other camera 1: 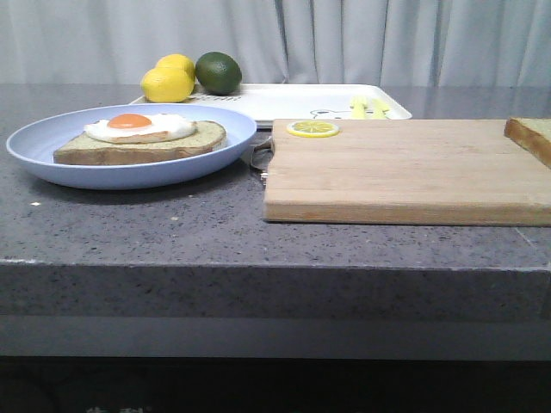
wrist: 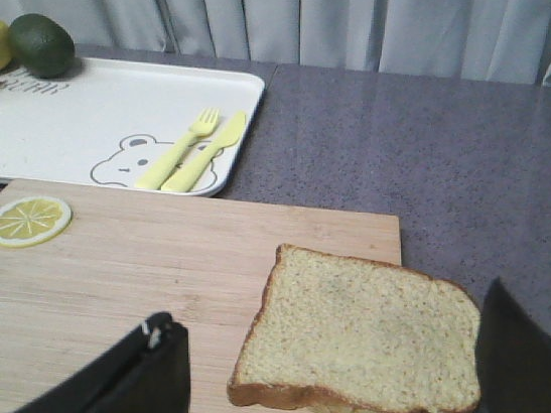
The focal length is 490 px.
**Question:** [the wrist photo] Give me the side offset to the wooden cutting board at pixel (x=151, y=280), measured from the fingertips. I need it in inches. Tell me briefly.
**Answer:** Probably 4.7in to the left.

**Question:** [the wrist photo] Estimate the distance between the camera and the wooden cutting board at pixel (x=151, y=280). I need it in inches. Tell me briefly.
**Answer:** Estimated at 13.5in.

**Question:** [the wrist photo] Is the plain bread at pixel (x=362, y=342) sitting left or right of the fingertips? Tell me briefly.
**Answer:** Right for the plain bread at pixel (x=362, y=342).

